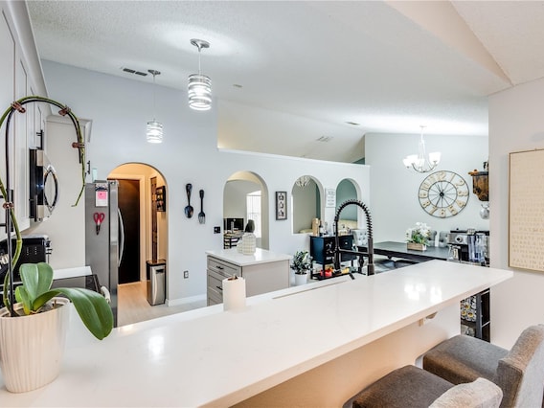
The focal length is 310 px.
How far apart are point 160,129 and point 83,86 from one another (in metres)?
1.46

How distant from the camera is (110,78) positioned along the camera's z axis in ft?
14.3

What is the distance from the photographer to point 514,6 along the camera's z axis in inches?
66.8

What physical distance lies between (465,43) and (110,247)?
12.2 ft

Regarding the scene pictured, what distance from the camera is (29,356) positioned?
656mm

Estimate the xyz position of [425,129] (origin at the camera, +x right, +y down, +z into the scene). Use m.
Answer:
(2.91, -1.40, 5.86)

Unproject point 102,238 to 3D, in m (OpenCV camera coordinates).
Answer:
(-1.89, 0.39, 3.48)

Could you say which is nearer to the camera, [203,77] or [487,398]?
[487,398]

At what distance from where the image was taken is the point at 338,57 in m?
2.97

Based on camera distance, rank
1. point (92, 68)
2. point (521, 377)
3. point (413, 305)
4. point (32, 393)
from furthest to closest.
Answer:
point (92, 68), point (413, 305), point (521, 377), point (32, 393)

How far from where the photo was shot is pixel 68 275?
8.66ft

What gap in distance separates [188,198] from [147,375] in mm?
4357

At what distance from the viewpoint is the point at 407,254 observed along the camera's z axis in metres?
4.85

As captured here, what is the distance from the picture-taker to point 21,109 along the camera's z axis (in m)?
0.75

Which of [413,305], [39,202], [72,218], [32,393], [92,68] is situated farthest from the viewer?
[92,68]

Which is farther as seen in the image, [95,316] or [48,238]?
[48,238]

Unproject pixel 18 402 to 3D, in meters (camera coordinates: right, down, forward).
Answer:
(-0.52, 0.41, 0.64)

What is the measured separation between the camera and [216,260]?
348cm

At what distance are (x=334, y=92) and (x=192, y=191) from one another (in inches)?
103

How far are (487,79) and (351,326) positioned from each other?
7.58 ft

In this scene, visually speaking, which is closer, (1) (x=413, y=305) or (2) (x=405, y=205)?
(1) (x=413, y=305)

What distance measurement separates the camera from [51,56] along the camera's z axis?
3.81 meters

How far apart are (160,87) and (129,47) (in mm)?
1378
